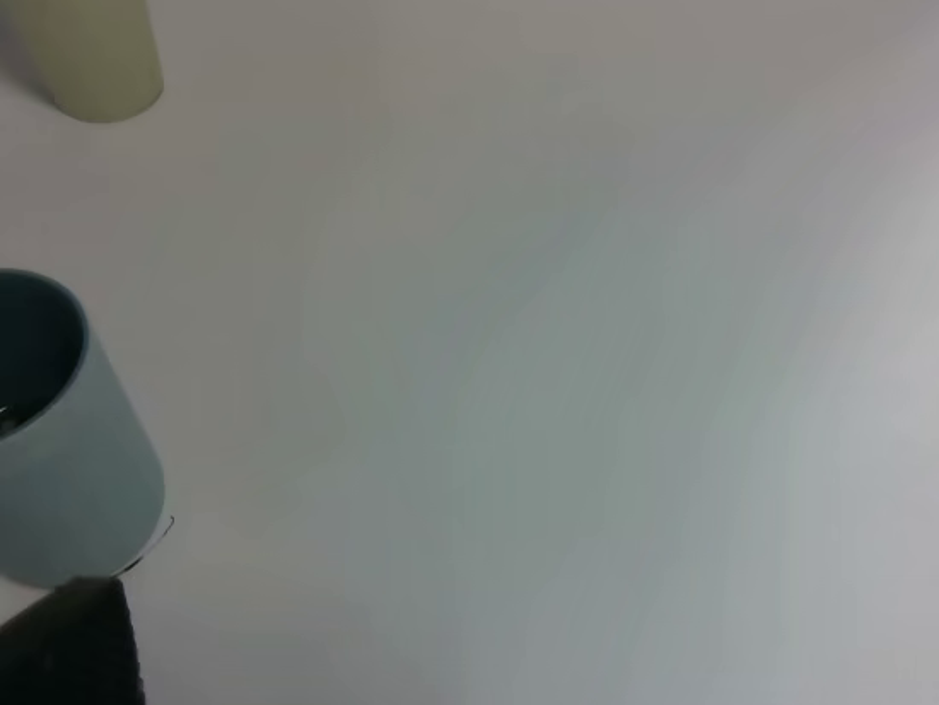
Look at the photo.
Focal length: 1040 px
Say how far the tool tip is from the pale yellow-green tumbler. [millimetres] A rough figure will do.
About 371 mm from the pale yellow-green tumbler.
